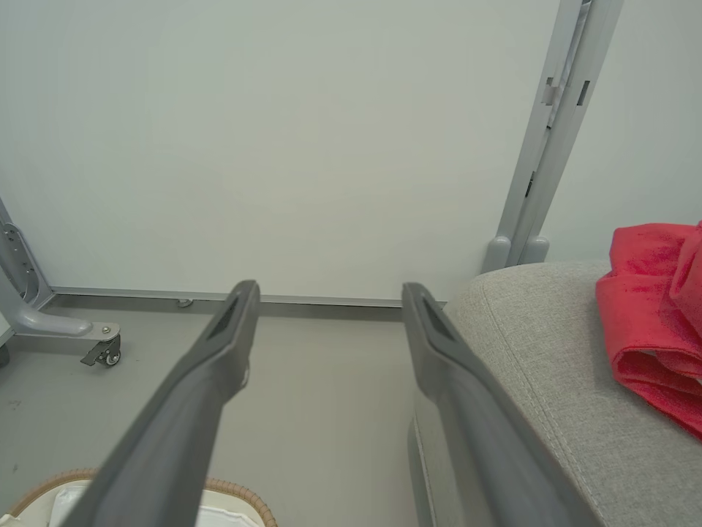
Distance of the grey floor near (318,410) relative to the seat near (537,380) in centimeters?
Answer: 41.9 cm
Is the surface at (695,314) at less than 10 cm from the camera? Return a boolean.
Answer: False
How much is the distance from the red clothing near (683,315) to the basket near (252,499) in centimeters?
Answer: 39.8 cm
